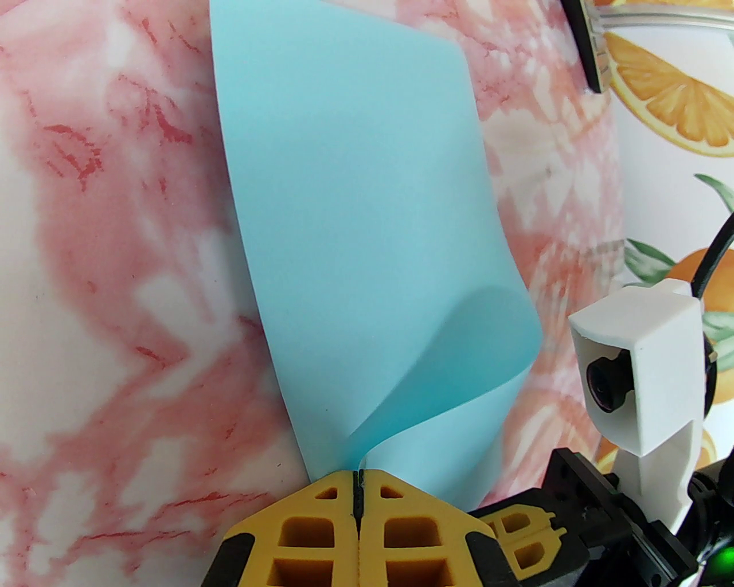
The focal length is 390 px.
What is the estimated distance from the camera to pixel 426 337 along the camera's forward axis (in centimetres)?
10.5

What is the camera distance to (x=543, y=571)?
0.08 metres

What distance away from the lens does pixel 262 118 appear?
67mm

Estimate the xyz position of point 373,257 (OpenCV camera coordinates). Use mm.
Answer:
(4, -9, 90)

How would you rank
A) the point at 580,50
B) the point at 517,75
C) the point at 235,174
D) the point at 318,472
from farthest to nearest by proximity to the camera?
the point at 580,50 > the point at 517,75 > the point at 318,472 > the point at 235,174

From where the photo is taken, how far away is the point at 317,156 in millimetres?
76

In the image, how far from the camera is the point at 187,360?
0.06m

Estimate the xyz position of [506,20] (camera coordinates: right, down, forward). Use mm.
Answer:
(75, -137, 142)

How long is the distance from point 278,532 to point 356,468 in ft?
0.11

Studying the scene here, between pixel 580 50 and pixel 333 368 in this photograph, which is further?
pixel 580 50

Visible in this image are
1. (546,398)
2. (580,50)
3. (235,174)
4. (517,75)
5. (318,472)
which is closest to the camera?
(235,174)

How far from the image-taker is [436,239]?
4.18 inches

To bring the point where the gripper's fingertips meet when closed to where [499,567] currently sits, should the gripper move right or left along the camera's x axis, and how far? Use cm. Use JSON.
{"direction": "right", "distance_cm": 3.0}

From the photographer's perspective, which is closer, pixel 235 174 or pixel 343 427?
pixel 235 174

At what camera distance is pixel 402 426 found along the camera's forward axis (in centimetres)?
10.1

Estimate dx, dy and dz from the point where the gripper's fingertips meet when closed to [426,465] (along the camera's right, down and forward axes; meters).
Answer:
(0.028, 0.009, 0.023)

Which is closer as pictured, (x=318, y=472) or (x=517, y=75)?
(x=318, y=472)

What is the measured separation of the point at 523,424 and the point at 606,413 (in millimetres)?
93

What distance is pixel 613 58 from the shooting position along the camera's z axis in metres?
0.41

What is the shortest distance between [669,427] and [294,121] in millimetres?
127

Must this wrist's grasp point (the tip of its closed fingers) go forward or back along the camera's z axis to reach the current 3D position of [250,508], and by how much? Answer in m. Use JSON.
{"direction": "back", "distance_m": 0.018}

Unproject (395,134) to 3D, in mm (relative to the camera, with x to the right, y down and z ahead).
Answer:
(10, -40, 91)

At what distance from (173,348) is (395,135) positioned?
0.235ft

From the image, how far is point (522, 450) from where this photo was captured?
19.4 cm

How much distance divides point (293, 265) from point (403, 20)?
0.270ft

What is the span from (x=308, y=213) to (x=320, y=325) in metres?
0.02

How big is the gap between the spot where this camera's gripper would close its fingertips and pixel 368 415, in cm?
1.8
